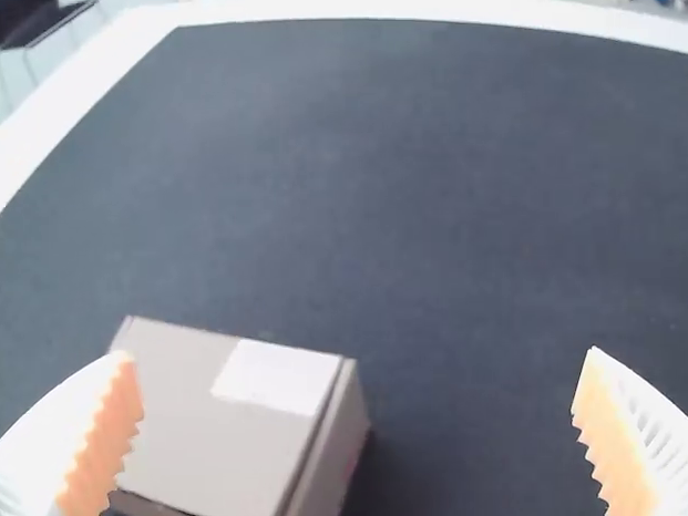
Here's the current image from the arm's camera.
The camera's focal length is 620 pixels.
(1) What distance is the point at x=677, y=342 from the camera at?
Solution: It's roughly 0.433 m from the lens.
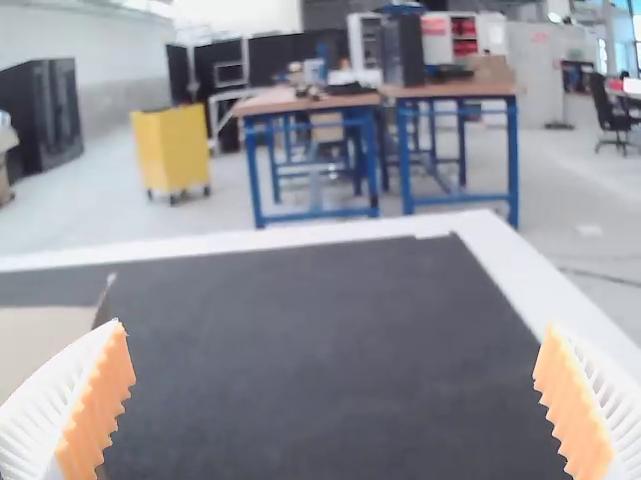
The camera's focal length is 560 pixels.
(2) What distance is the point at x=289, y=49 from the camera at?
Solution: It's roughly 6.364 m from the lens.
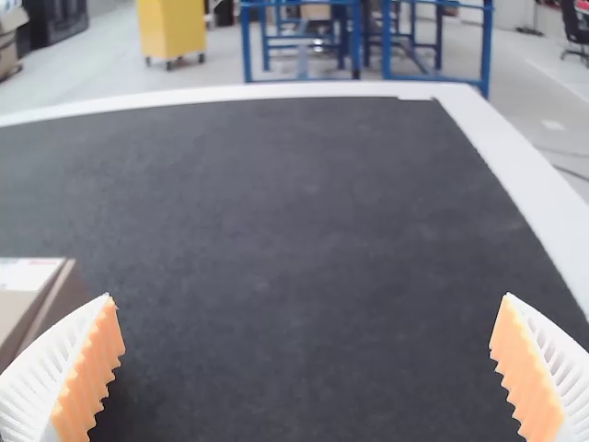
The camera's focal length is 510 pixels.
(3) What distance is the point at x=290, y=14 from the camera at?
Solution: It's roughly 4.659 m from the lens.
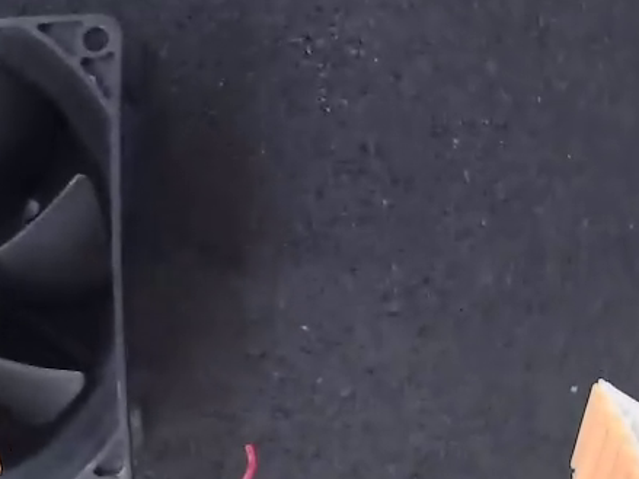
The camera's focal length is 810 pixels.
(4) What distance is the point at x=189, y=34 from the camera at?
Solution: It's roughly 0.165 m from the lens.
